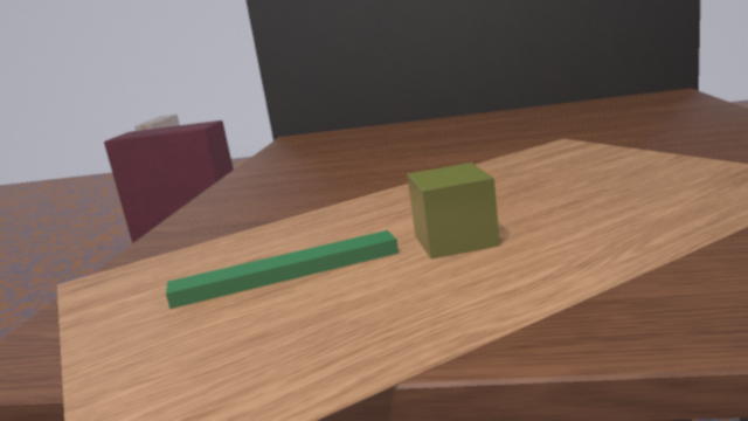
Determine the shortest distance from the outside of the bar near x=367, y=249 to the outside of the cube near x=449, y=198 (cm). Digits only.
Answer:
2.1
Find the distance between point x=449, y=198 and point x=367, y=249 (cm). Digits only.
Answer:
8.1
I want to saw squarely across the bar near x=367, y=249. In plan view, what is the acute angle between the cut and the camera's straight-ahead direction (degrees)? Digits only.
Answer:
16
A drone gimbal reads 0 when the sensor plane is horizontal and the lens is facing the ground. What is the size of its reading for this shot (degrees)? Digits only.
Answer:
72
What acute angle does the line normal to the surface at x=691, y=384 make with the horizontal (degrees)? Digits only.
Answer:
0
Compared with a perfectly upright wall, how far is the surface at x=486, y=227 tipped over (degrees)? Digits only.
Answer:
0
